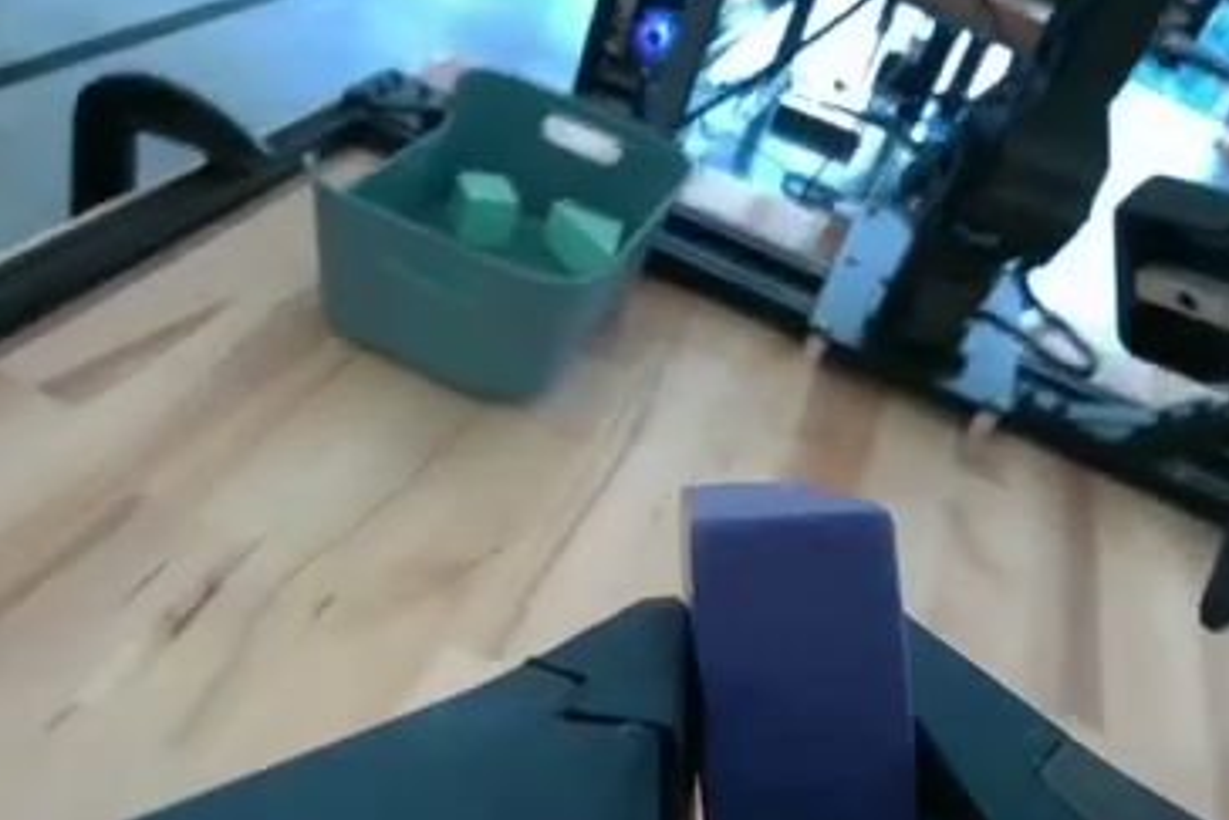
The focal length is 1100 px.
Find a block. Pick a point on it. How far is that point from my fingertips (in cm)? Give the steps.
Where the fingertips would meet: pixel (757, 661), depth ≈ 11.0 cm
Block: pixel (791, 575), depth ≈ 7.8 cm
Ahead = object depth - fingertip depth = 7.8 - 11.0 = -3.2 cm
Right of the fingertips ≈ 0.0 cm
Down from the fingertips ≈ -1.2 cm
Distance = √(ahead² + right² + down²) = √((-3.2)² + 0.0² + (-1.2)²) = 3.4 cm
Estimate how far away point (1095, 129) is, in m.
0.560
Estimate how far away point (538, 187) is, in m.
0.637
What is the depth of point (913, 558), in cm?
52.8
